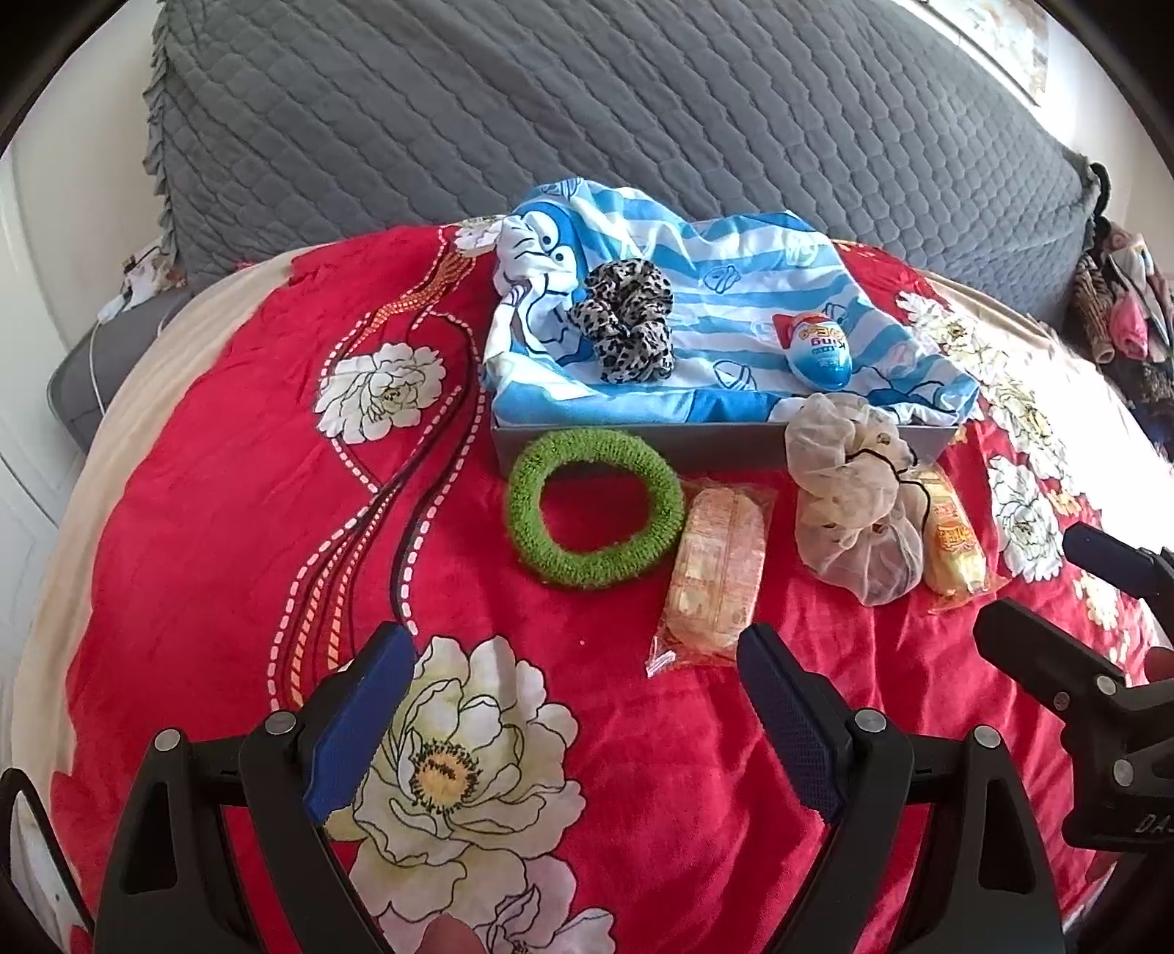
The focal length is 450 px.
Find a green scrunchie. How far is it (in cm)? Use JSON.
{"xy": [529, 478], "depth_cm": 19.5}
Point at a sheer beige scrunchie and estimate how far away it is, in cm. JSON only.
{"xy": [851, 500], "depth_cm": 17.7}
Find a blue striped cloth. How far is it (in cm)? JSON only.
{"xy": [734, 344], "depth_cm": 31.2}
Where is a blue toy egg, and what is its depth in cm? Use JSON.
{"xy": [819, 344], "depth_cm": 25.4}
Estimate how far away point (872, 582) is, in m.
0.184
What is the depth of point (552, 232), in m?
0.306
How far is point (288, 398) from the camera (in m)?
0.250
